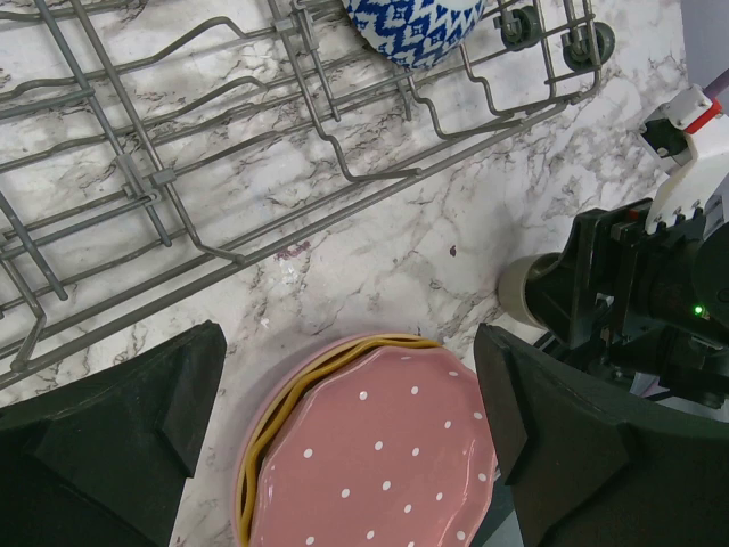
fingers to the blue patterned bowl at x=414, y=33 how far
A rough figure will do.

Close to 22cm.

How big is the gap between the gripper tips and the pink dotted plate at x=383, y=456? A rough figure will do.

18cm, roughly.

